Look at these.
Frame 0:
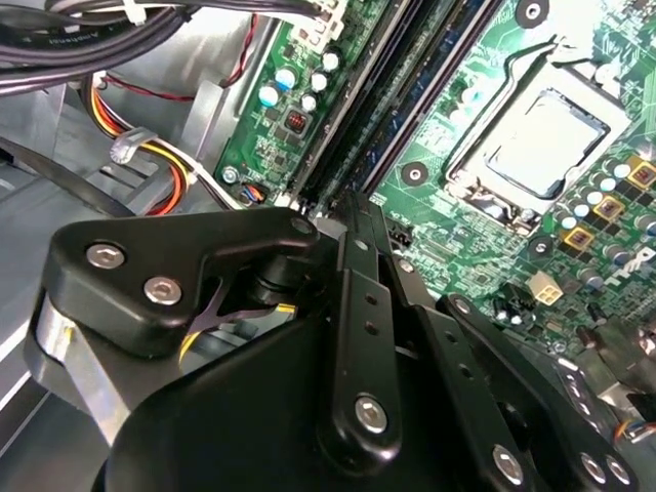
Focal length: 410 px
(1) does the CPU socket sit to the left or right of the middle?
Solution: Right
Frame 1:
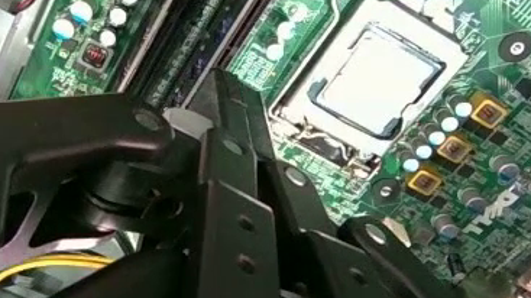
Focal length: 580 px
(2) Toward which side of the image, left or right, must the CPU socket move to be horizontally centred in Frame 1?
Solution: Left
